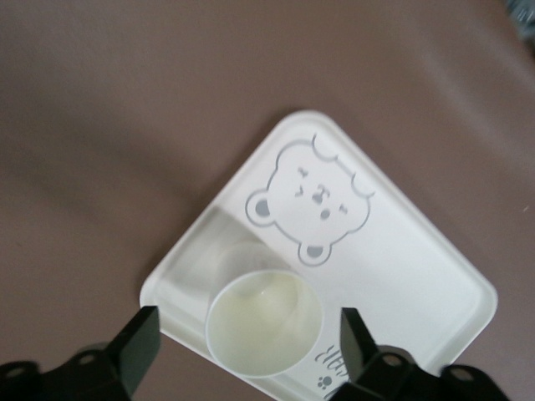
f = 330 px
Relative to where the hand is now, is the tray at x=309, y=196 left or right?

Right

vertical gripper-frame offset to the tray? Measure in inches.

2.3 inches up

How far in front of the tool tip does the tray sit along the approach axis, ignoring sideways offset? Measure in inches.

Around 4.7 inches

